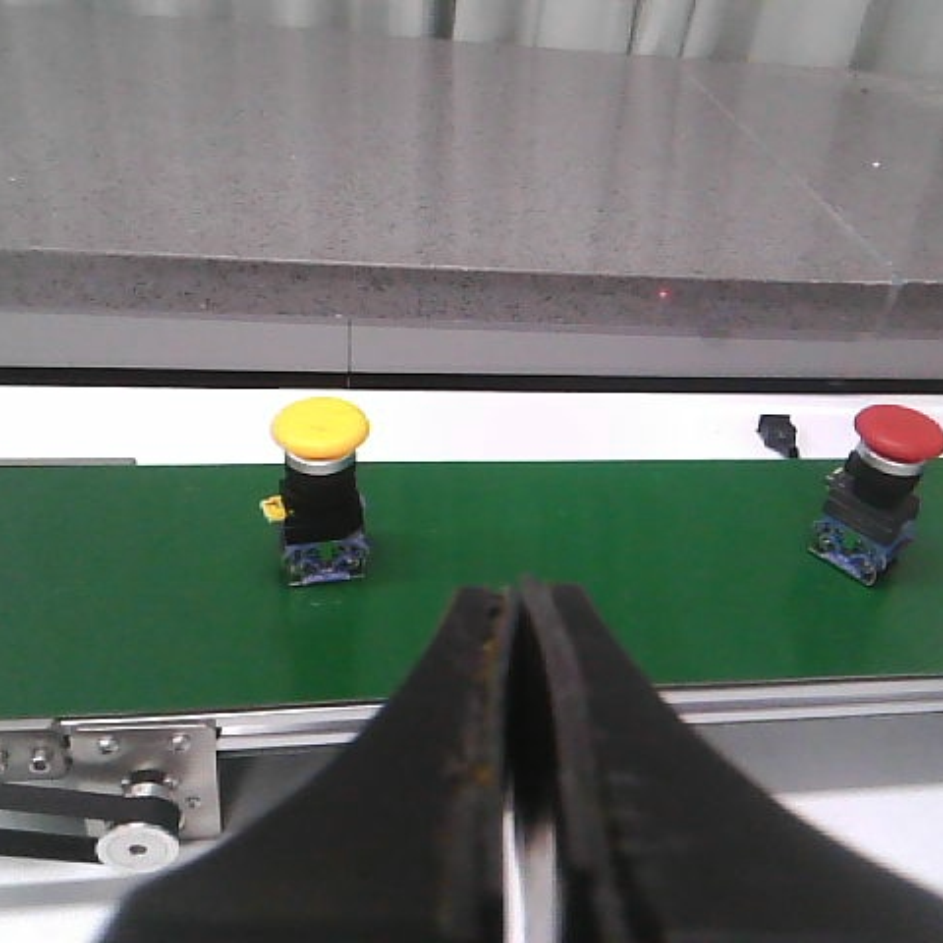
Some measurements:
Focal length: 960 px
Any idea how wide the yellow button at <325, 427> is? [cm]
3.7

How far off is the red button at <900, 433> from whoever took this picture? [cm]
40.8

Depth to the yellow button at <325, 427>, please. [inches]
14.9

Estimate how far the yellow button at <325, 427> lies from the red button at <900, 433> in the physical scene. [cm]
23.9

